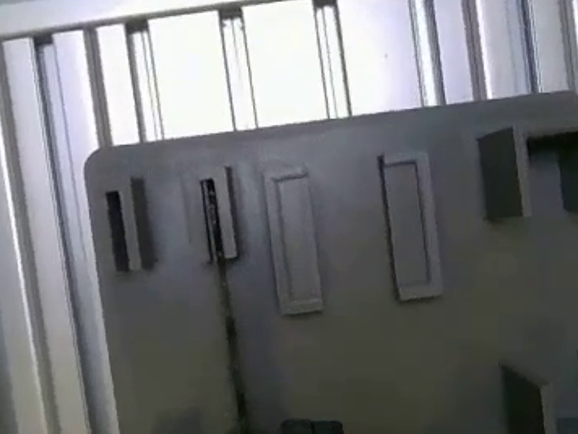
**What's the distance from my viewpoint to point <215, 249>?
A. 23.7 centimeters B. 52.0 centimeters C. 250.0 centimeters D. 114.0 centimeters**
A

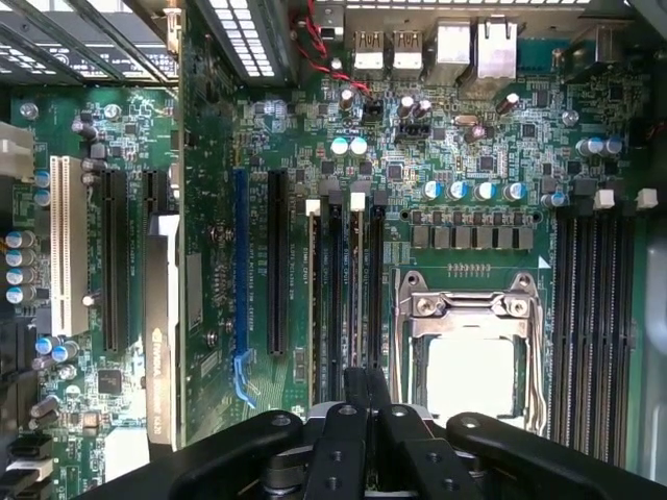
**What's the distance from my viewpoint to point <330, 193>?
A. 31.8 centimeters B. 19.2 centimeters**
B

